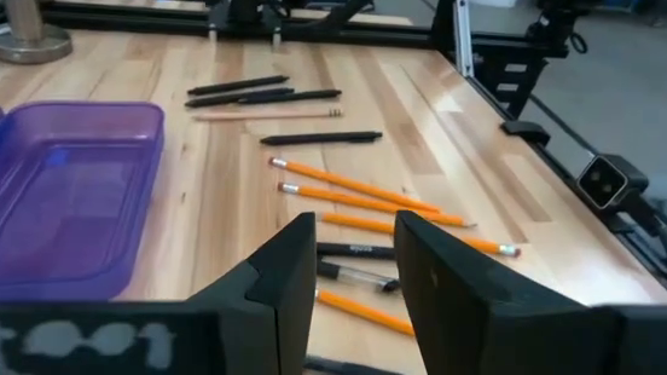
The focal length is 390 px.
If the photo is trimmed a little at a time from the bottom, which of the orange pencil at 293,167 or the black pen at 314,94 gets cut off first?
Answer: the orange pencil
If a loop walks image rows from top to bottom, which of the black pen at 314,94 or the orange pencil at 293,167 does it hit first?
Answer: the black pen
